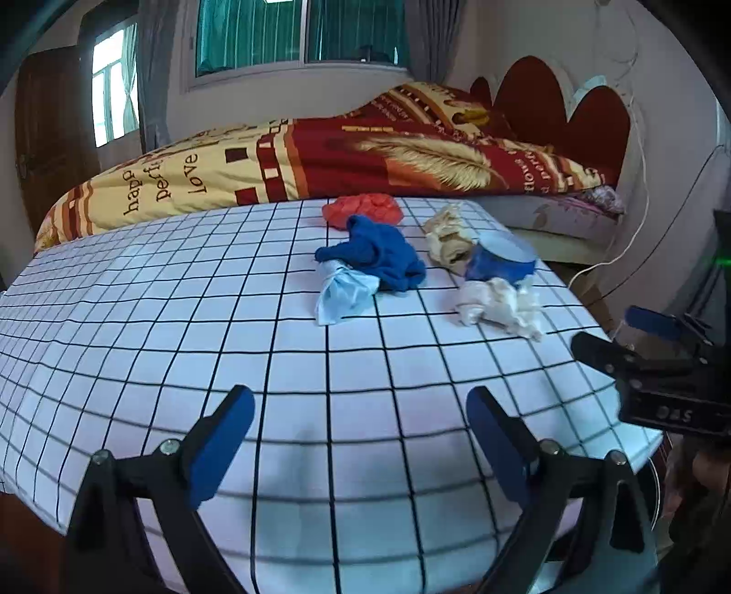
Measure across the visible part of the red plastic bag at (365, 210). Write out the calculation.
True size ≈ 10.6 cm
Endpoints: (322, 215), (399, 207)
Size in the image = √((399 − 322)² + (215 − 207)²) = 77 px
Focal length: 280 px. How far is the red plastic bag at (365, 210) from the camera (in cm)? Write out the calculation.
Distance = focal length × true size / size in the image = 280 × 10.6 / 77 = 38.5 cm
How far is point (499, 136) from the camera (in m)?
1.036
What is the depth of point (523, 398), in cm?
17.9
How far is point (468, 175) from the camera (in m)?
0.509
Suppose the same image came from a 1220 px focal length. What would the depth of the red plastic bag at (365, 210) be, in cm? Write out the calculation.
Distance = focal length × true size / size in the image = 1220 × 10.6 / 77 = 167.9 cm
